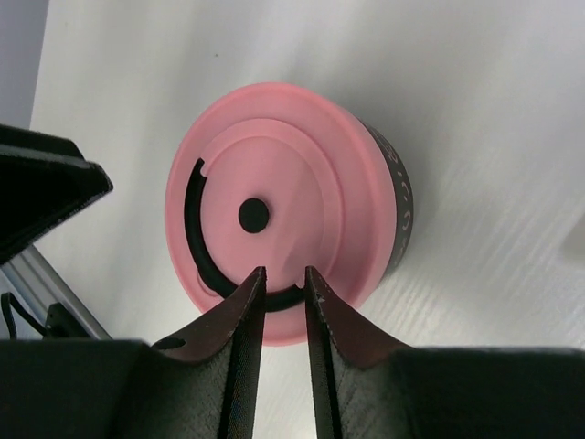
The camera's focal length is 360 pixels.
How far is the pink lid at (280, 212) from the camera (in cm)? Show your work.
Physical size ~ 9.0 cm
Endpoints: (276, 84), (283, 289)
Apparent size = sqrt((283 - 276)**2 + (289 - 84)**2) = 205 px
Distance = focal length * physical size / apparent size = 360 * 9.0 / 205 = 15.8 cm
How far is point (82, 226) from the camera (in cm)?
38.8
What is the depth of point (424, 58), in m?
0.19
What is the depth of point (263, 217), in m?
0.16
